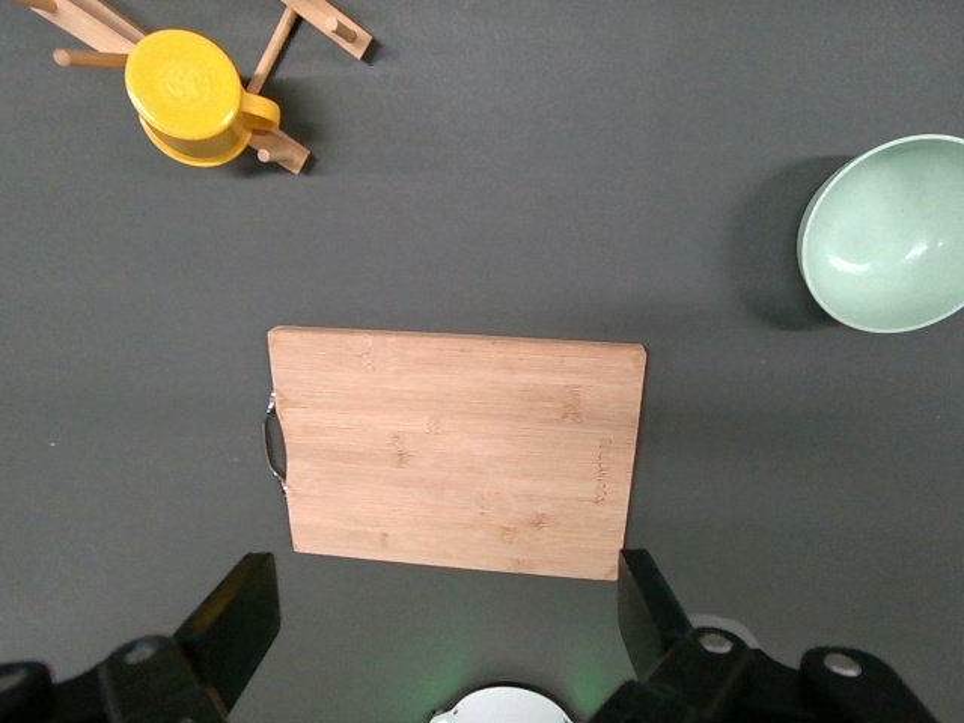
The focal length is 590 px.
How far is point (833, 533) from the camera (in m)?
0.536
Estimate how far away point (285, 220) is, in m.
0.493
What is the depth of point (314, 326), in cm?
52.2
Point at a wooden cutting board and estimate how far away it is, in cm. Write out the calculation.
Location: (476, 452)
Endpoints: (285, 444), (633, 462)
Span in the image = √((633 − 285)² + (462 − 444)²) = 348 px
True span ≈ 32.4 cm
Distance from the camera = focal length × true span / span in the image = 590 × 32.4 / 348 = 54.9 cm
